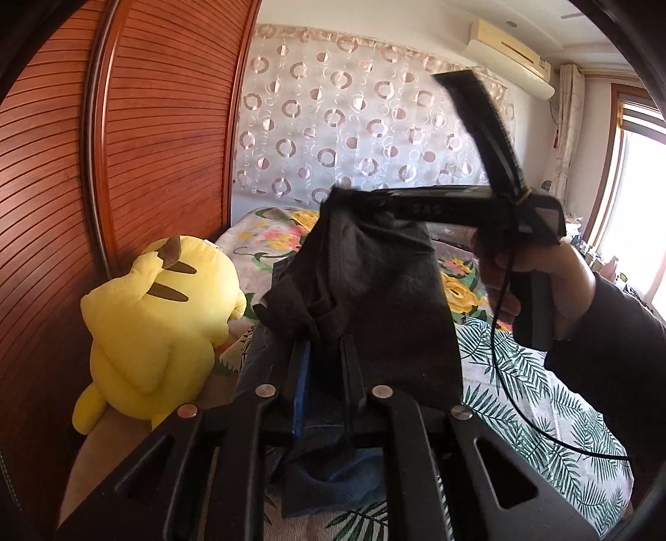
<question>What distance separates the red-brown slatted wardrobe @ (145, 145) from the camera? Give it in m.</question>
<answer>0.436</answer>
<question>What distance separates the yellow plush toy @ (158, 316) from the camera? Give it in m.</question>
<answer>0.333</answer>
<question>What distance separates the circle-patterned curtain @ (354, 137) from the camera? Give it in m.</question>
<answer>1.677</answer>
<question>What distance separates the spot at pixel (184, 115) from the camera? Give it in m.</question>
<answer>0.539</answer>
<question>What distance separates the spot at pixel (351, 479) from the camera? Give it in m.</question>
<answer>0.092</answer>
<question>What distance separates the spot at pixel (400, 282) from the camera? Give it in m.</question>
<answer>0.150</answer>
